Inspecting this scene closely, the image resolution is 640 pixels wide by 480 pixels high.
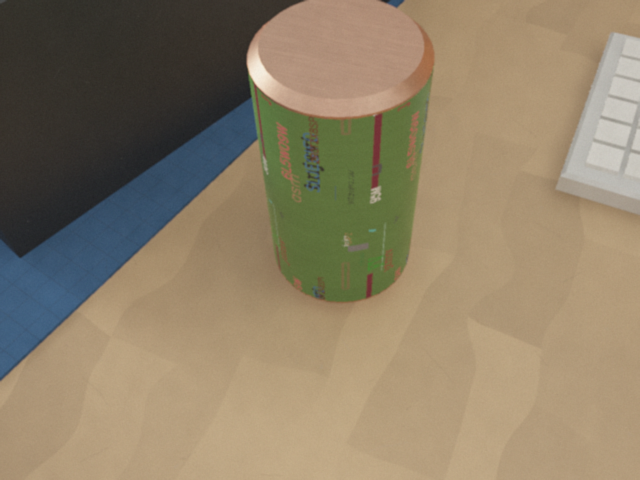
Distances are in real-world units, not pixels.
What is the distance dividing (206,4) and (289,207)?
0.431ft

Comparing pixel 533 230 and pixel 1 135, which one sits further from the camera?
pixel 533 230

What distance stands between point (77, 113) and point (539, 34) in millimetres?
290

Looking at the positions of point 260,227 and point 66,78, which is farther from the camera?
point 260,227

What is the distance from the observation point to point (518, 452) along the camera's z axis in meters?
0.27

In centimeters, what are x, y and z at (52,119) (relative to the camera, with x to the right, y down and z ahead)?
(-12.0, -5.4, 30.0)

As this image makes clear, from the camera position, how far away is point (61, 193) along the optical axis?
0.33 meters

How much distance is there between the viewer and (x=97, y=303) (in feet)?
1.03

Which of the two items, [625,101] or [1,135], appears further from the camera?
[625,101]

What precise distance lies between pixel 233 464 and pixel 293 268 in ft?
0.28

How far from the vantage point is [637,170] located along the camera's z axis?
33.4cm

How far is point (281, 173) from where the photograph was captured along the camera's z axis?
25.1 centimetres

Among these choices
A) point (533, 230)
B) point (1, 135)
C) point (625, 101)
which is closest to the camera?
point (1, 135)

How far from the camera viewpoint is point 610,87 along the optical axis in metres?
0.37

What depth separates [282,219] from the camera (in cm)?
27.6

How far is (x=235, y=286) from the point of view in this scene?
12.56 inches

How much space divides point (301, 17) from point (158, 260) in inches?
5.73

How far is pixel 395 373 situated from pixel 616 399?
0.09 meters

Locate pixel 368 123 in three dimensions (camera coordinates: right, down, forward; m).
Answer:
(0.016, -0.038, 0.220)

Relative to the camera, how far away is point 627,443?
268 millimetres

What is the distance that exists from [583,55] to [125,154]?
0.28 metres

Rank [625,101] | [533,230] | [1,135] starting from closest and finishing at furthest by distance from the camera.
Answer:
[1,135] → [533,230] → [625,101]

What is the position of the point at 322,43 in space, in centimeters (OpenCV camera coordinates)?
(0.1, -6.9, 23.3)
